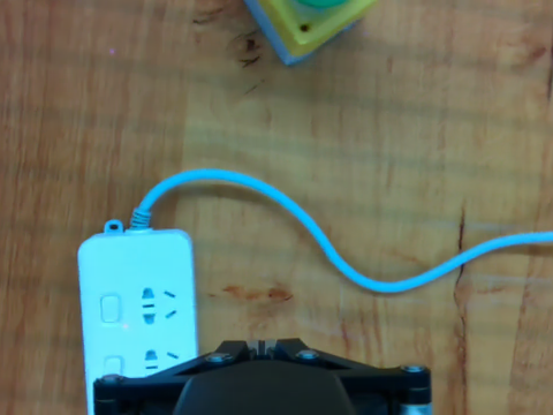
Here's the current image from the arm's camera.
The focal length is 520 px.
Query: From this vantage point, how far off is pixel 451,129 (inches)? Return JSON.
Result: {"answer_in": 15.7}
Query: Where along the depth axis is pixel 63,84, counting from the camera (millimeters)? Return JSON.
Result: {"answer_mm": 363}
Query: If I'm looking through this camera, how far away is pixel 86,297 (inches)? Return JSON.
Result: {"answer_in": 13.6}
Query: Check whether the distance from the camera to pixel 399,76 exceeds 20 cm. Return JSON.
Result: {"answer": true}
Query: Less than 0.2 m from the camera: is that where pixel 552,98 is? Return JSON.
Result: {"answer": false}
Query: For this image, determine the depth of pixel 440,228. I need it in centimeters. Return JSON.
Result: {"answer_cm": 40.3}
